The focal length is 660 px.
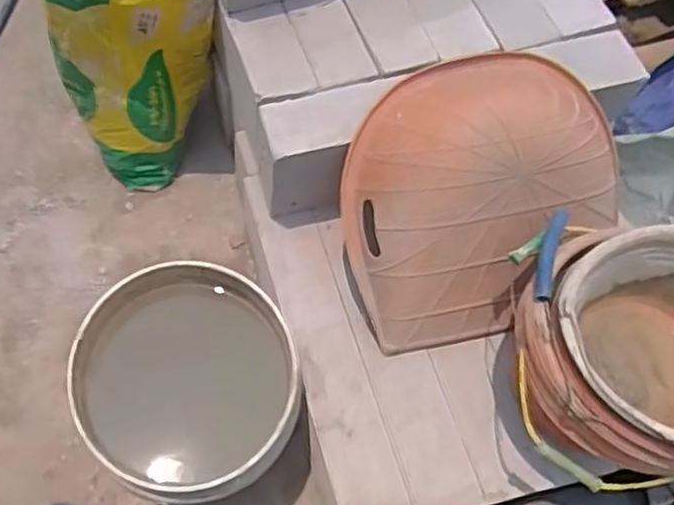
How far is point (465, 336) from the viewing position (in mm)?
1079

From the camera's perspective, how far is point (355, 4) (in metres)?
1.118

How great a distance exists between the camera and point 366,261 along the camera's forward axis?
1005 millimetres

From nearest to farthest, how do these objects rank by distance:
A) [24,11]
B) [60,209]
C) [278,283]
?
[278,283]
[60,209]
[24,11]

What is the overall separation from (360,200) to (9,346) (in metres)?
0.747

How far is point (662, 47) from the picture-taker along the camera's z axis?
165.7cm

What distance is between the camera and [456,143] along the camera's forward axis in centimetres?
91.0

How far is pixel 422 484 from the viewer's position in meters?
1.042

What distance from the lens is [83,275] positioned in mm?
1290

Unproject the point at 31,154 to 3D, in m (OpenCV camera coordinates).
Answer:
(-0.695, -0.222, 1.398)

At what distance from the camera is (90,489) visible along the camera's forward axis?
113.5cm

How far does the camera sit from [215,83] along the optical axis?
1.358m

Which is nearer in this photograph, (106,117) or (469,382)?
(469,382)

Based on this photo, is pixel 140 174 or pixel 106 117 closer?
pixel 106 117

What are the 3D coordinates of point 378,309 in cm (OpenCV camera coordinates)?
(5.6, 8.3, 102.3)

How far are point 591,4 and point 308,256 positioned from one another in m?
0.624

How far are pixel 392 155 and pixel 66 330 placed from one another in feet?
2.389

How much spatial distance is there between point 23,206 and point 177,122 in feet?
1.329

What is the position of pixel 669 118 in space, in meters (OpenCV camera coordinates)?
(0.624, -0.264, 1.377)

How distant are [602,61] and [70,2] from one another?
0.849 meters

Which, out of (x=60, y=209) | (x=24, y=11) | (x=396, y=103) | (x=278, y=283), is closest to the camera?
(x=396, y=103)

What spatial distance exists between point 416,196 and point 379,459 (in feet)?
1.250

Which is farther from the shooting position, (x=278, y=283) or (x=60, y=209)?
(x=60, y=209)
